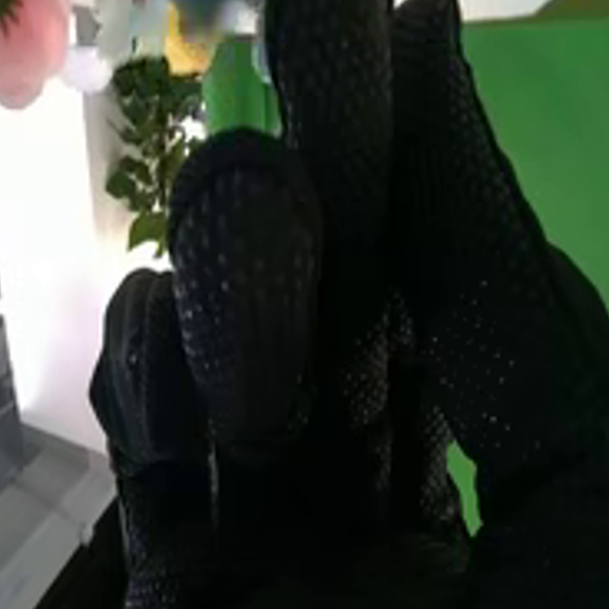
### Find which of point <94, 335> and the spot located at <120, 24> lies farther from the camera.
Point <94, 335>

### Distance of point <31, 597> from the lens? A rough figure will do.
2.4 meters

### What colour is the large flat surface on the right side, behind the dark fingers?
Green

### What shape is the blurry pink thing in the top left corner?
Rounded

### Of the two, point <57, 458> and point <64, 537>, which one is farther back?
Point <57, 458>

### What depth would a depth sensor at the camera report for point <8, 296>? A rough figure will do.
2.8 meters

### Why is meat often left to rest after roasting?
Resting lets the juices settle back through the meat so that it stays moist when sliced.

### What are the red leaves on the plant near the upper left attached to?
The leaves on that plant are green, not red, and they seem to hang on a leafy stem.

